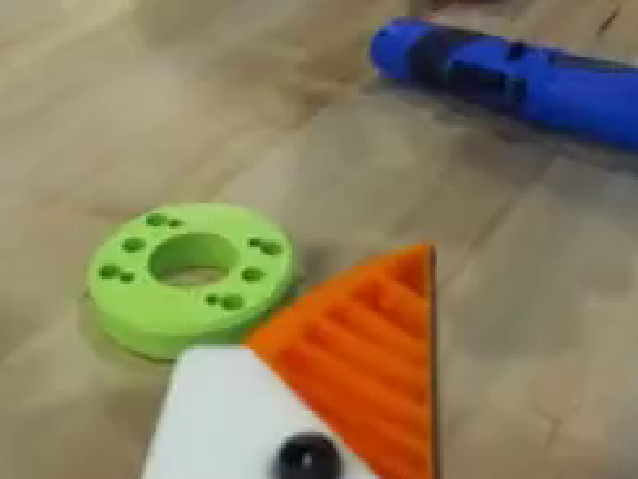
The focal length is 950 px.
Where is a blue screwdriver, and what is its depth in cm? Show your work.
Location: (597, 100)
Edges: (553, 130), (571, 56)
Apparent span = √((571 − 553)² + (130 − 56)²) = 76 px
Actual span ≈ 4.2 cm
Depth = focal length × actual span ÷ apparent span = 950 × 4.2 ÷ 76 = 52.5 cm
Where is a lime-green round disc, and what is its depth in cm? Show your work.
Location: (191, 269)
Edges: (91, 302), (290, 250)
Apparent span = √((290 − 91)² + (302 − 250)²) = 206 px
Actual span ≈ 8.5 cm
Depth = focal length × actual span ÷ apparent span = 950 × 8.5 ÷ 206 = 39.2 cm
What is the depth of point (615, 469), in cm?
36.0
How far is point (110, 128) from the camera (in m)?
0.53
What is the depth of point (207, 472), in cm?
13.0
